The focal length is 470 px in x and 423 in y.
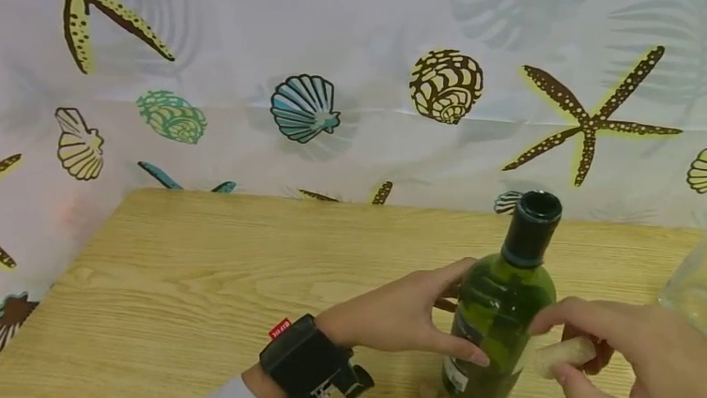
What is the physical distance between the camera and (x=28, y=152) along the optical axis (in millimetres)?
554

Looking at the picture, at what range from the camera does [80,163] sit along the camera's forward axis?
634 mm

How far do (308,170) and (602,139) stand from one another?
38.2 centimetres

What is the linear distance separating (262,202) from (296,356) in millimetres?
396

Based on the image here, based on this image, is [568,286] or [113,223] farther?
[113,223]

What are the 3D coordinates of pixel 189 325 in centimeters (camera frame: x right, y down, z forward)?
(-18.8, 16.2, 56.9)

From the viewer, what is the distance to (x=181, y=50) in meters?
0.56

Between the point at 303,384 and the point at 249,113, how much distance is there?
0.38m

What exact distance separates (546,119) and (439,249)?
235 millimetres

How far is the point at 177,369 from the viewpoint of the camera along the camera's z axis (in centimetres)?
52.7

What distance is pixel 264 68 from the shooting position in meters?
0.55

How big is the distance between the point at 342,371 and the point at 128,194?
1.679 feet

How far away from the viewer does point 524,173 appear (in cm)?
59.1

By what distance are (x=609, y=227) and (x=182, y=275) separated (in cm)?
57.8

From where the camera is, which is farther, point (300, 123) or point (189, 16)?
point (300, 123)

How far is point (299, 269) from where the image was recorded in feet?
2.04

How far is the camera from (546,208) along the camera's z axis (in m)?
0.28

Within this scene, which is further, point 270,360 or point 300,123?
point 300,123

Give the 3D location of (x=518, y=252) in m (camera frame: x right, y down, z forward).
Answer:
(0.111, 0.040, 0.309)

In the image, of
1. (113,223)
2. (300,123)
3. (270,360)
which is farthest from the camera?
(113,223)

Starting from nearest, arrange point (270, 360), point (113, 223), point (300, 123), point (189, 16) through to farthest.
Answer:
1. point (270, 360)
2. point (189, 16)
3. point (300, 123)
4. point (113, 223)

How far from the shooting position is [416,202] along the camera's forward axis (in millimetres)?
678

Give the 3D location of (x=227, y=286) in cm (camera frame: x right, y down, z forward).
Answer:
(-15.5, 12.1, 60.7)
